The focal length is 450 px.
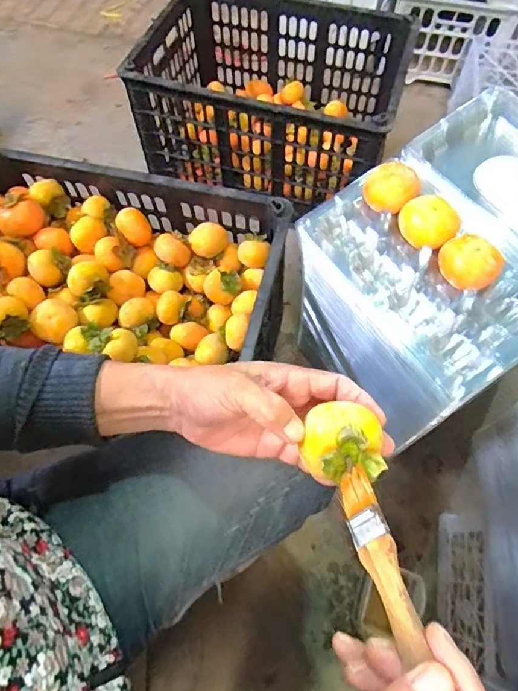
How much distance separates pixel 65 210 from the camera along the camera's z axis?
71.1cm

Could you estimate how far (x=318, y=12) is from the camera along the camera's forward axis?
880 millimetres

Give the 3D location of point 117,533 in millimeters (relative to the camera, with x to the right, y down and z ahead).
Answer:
(-119, 158, 389)

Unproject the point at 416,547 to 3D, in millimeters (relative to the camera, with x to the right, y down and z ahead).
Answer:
(248, 314, 707)

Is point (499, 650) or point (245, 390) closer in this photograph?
point (245, 390)

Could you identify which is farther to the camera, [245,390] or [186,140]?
[186,140]

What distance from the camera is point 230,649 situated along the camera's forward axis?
0.658 metres

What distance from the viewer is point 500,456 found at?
505 mm

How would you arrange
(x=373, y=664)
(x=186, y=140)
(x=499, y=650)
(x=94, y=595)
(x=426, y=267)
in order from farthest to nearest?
(x=186, y=140) → (x=499, y=650) → (x=426, y=267) → (x=94, y=595) → (x=373, y=664)

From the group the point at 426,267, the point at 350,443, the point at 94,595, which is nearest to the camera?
the point at 350,443

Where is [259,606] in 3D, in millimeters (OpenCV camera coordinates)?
(2, 384, 676)

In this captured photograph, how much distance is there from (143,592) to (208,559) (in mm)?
62

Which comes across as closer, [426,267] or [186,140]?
[426,267]

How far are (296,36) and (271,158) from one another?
31.4cm

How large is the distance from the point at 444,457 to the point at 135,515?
0.565 meters

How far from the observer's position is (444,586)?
2.173 feet

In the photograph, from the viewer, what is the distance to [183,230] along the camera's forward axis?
72.7 cm

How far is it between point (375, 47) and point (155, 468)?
0.926m

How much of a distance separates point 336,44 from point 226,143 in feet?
1.106

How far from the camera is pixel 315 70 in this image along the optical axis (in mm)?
971

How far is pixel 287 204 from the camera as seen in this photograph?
2.065 ft

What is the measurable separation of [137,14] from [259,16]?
1.909 ft

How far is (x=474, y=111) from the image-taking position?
511 millimetres
